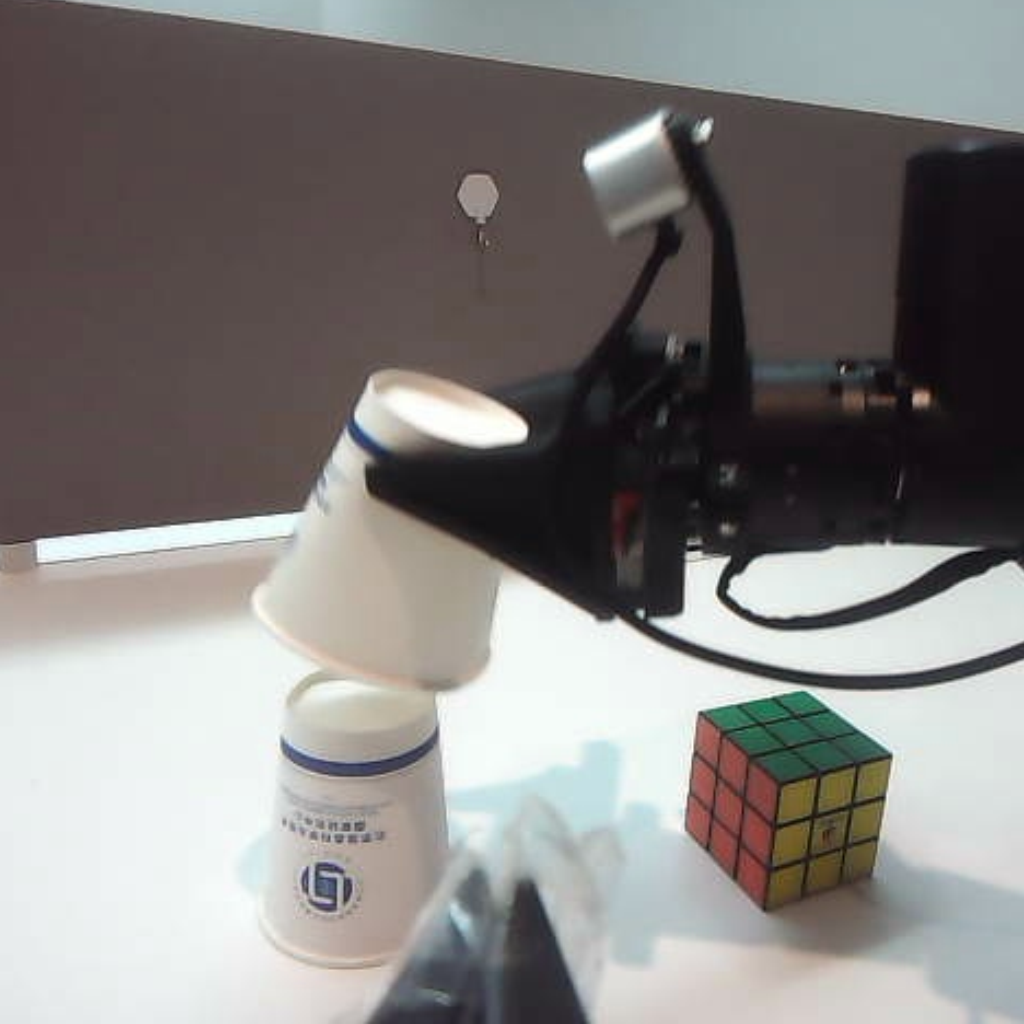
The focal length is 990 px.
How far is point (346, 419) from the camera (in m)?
0.712
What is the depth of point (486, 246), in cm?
72.7
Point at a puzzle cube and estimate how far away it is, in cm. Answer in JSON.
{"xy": [784, 806], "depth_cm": 37.2}
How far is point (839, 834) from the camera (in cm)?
39.0
